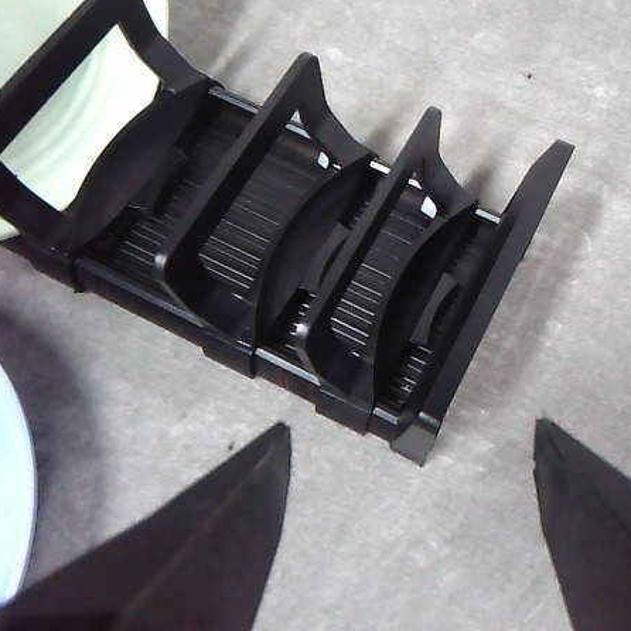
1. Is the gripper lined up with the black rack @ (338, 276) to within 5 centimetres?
Yes.
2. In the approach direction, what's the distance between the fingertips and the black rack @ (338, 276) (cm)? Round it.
9
